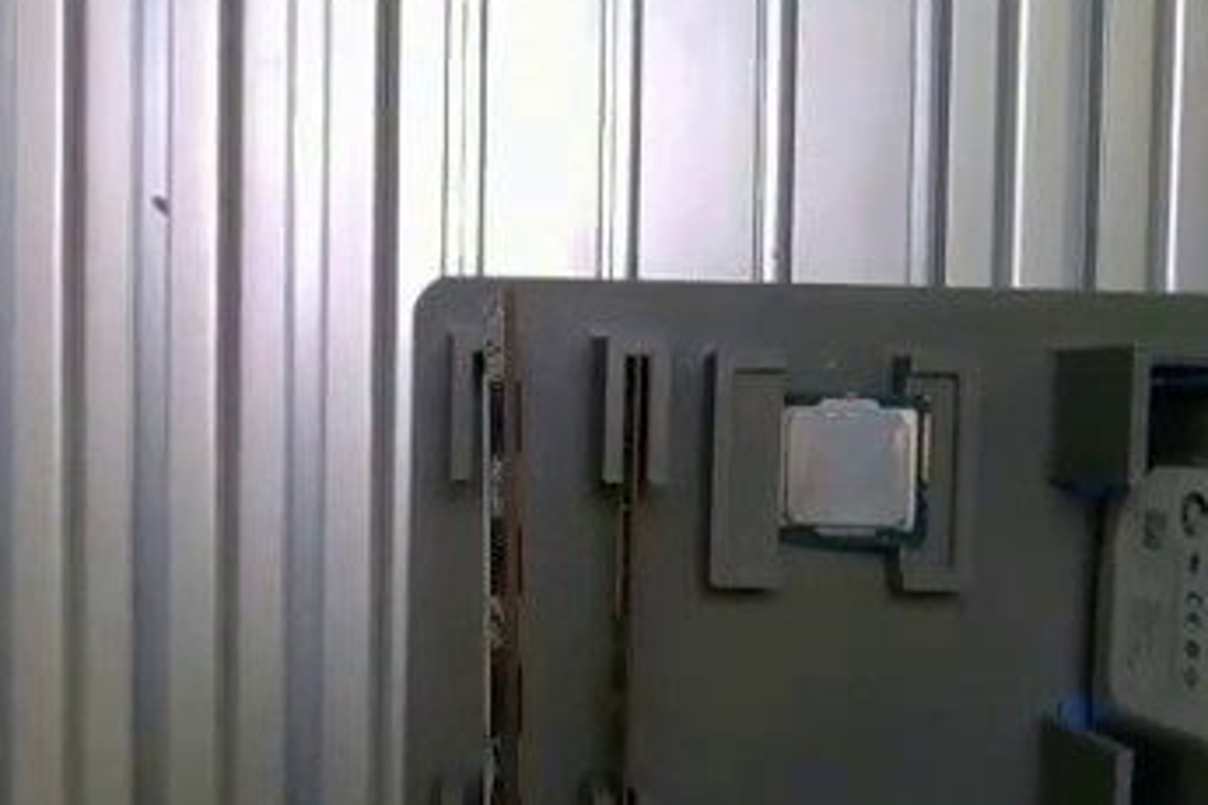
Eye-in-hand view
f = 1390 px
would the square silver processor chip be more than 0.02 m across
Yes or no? Yes.
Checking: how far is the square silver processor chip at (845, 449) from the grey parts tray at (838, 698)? About 0.063 m.
